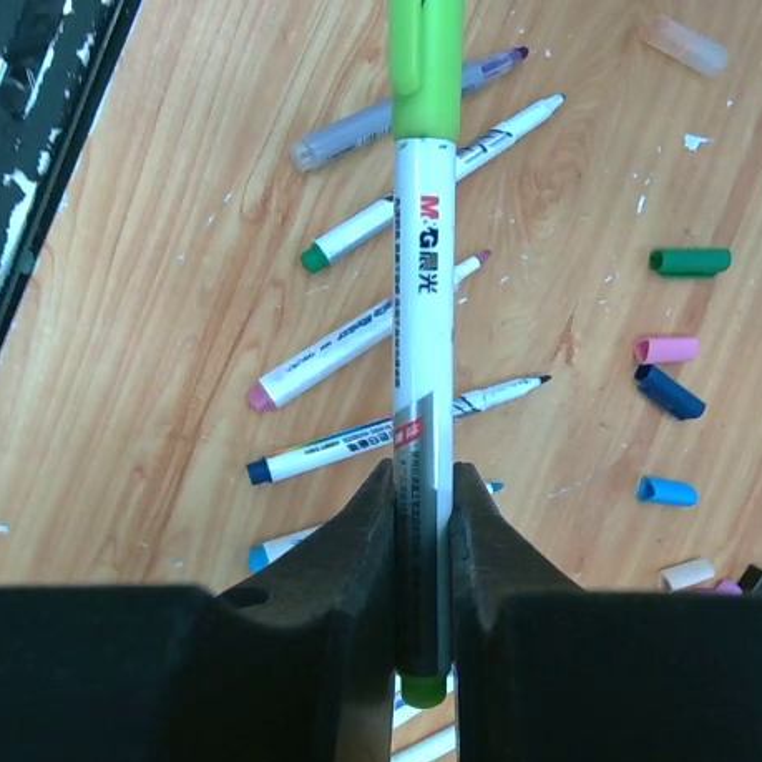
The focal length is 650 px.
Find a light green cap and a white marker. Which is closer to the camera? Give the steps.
Light green cap: pixel (425, 32), depth ≈ 9.5 cm
White marker: pixel (346, 344), depth ≈ 24.6 cm
Depths: 9.5 < 24.6
Closer: light green cap
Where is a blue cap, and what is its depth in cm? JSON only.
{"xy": [256, 468], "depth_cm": 24.2}
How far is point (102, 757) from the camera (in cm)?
3.0
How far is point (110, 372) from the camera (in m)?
0.22
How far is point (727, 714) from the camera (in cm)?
3.0
